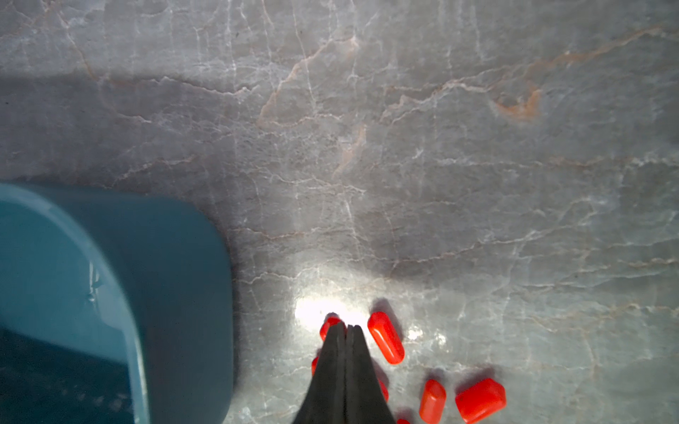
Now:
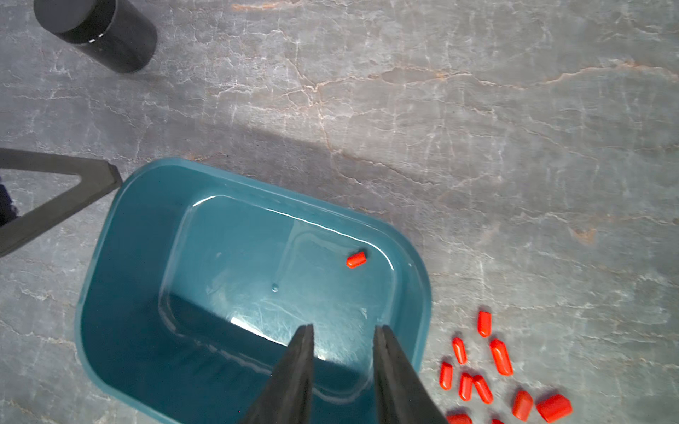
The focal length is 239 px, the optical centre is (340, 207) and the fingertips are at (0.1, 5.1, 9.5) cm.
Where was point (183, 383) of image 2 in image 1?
out of view
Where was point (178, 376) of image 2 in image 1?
out of view
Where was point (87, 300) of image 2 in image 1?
out of view
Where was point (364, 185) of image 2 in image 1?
[155, 122]
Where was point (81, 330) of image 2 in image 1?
out of view
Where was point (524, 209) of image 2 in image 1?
[405, 89]
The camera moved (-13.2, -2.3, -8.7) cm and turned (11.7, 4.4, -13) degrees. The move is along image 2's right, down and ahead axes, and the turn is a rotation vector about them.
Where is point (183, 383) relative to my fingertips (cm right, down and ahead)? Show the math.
In image 1: out of view, so can't triangulate
Depth ≈ 18.7 cm
Right of the camera ≈ -12.4 cm
Down from the camera ≈ 13.0 cm
Offset = (right, down, depth) − fingertips = (-12.4, 13.0, 18.7) − (0.1, 5.1, 9.5) = (-12.5, 7.9, 9.2) cm
Between the fingers? no
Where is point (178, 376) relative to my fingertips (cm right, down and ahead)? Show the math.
In image 1: out of view, so can't triangulate
Depth ≈ 19.2 cm
Right of the camera ≈ -13.1 cm
Down from the camera ≈ 12.8 cm
Offset = (right, down, depth) − fingertips = (-13.1, 12.8, 19.2) − (0.1, 5.1, 9.5) = (-13.2, 7.7, 9.7) cm
Between the fingers? no
